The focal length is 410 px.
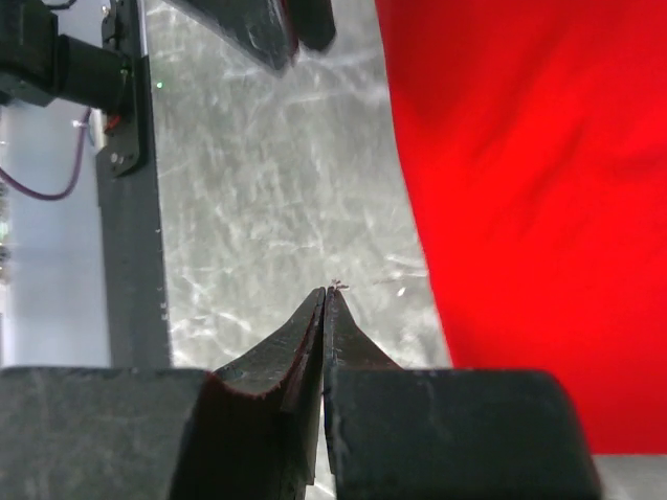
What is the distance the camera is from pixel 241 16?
0.434 ft

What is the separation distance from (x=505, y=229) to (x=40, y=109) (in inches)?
29.49

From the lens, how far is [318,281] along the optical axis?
0.28 meters

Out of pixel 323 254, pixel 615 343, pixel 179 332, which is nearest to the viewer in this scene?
pixel 615 343

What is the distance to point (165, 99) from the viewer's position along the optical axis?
0.41 metres

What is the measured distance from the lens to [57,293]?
57.5 cm

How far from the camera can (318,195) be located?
0.28 meters

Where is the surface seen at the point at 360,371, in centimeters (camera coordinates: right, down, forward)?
(0.2, 1.0, 3.4)

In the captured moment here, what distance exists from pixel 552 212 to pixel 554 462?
16.3cm

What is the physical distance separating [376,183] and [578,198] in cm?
11.5

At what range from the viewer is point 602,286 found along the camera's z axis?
15.4 centimetres

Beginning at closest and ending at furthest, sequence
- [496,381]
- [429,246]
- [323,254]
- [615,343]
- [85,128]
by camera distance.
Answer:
[496,381]
[615,343]
[429,246]
[323,254]
[85,128]

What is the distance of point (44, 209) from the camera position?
62.1 centimetres

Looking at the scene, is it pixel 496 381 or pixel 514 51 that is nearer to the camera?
pixel 496 381

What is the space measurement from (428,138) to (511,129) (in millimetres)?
39

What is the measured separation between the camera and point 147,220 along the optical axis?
1.391ft

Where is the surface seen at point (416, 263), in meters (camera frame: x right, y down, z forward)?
(0.047, 0.007, 0.232)

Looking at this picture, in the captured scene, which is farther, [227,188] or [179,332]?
[179,332]

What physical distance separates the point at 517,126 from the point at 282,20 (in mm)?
113

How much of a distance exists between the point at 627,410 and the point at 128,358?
431 millimetres

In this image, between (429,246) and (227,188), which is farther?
(227,188)

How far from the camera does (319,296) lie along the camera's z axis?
135 millimetres

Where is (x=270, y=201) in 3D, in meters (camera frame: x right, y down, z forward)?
(-0.047, -0.036, 0.310)
